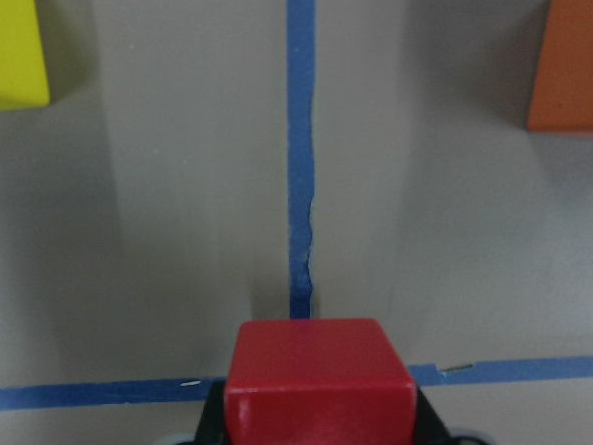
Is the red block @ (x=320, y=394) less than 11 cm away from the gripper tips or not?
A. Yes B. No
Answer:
A
